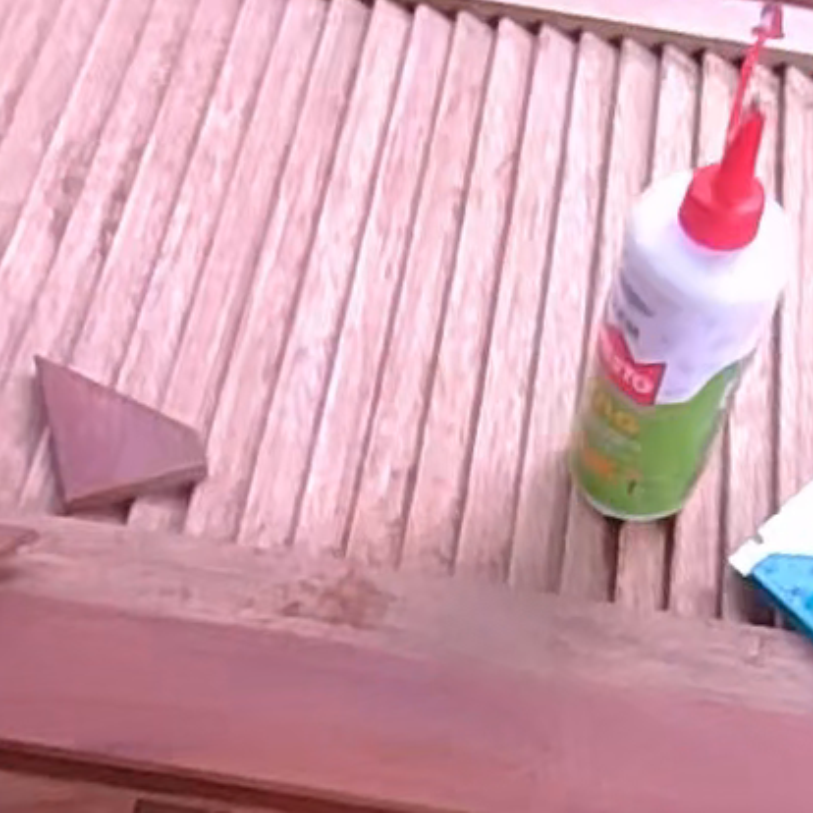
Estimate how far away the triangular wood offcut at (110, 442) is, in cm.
65.5
